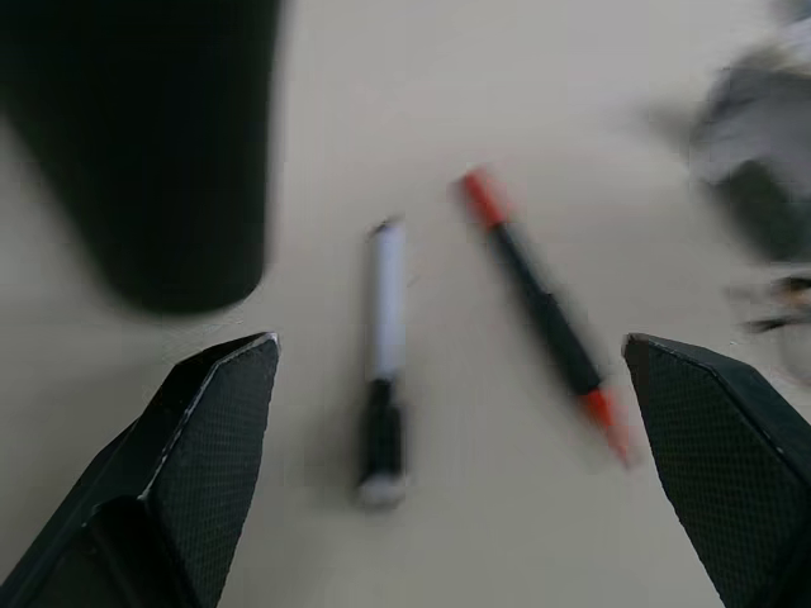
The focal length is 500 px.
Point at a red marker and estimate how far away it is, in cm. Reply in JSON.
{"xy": [575, 366], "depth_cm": 17.4}
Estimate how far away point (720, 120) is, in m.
0.290
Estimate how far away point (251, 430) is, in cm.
8.7
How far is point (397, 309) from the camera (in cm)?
18.2
